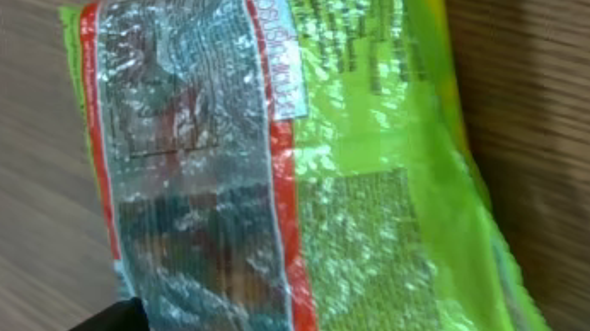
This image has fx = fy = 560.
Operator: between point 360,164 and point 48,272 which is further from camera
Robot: Point 48,272
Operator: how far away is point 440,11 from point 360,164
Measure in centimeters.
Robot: Roughly 4.7 cm
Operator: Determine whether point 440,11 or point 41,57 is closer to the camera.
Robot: Point 440,11
